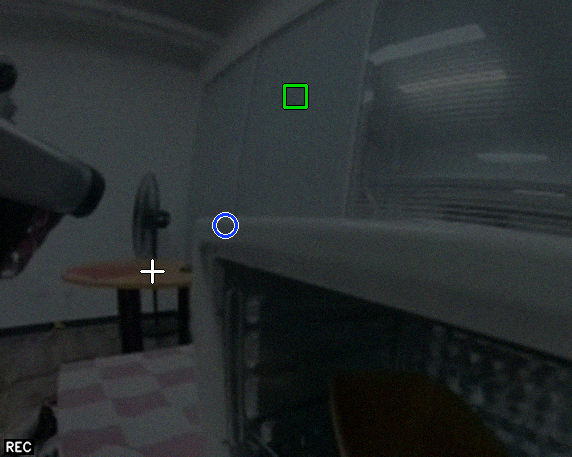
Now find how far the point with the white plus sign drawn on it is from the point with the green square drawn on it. 1.237 meters
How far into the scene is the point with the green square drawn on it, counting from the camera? 1.744 meters
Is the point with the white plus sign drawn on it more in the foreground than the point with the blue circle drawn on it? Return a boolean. False
